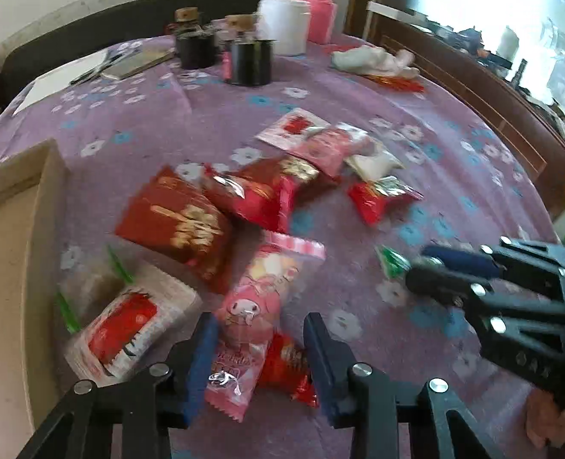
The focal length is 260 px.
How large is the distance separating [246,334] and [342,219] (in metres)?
0.107

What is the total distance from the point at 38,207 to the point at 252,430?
0.589 ft

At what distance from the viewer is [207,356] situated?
0.279 feet

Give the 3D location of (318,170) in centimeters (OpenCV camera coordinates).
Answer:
(2.5, -4.1, 18.0)

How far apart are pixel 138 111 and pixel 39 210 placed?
6.45 inches

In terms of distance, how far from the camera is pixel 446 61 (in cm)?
72.9

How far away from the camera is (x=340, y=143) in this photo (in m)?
0.200

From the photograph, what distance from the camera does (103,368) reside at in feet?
0.306

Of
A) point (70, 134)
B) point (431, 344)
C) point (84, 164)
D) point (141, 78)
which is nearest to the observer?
point (431, 344)

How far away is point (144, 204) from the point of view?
0.400ft

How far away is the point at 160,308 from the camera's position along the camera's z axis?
4.50 inches

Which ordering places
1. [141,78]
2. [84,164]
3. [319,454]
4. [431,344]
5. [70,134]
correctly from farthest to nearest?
[141,78], [70,134], [84,164], [431,344], [319,454]

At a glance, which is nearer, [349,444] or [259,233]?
[349,444]

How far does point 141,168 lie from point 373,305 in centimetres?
19.3

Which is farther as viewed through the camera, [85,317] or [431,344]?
[431,344]

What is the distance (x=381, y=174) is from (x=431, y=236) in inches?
2.44

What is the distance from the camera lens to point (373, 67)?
0.324m

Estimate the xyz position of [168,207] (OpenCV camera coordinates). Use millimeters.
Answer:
(-57, -12, 125)

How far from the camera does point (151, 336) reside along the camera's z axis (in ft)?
0.352

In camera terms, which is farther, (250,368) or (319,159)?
(319,159)

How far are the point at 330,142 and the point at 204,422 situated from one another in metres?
0.203

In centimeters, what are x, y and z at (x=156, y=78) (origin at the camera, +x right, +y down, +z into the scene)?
(-16.7, -21.4, 29.2)

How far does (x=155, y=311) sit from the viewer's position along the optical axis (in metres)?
0.113
